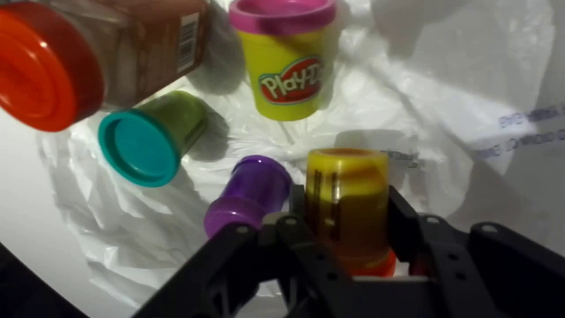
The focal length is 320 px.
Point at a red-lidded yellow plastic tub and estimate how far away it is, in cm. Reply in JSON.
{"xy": [346, 185], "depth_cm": 13.7}
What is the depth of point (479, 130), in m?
0.149
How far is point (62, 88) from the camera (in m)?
0.110
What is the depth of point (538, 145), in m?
0.147
